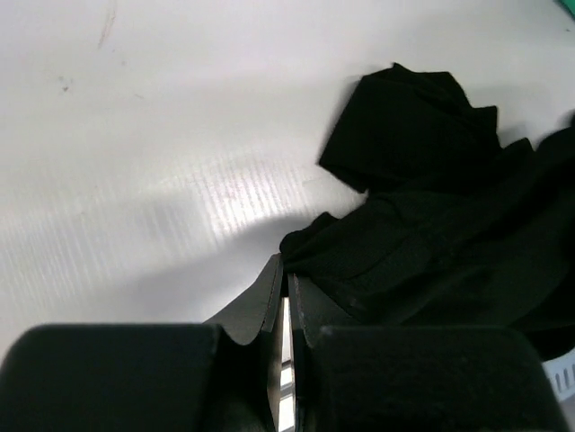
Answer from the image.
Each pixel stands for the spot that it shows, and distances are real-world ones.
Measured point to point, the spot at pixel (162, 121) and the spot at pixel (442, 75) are 20.9 centimeters apart.
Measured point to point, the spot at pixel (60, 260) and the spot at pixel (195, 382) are 20.5 centimeters apart.
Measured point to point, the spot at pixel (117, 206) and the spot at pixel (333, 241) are 13.3 centimeters apart.
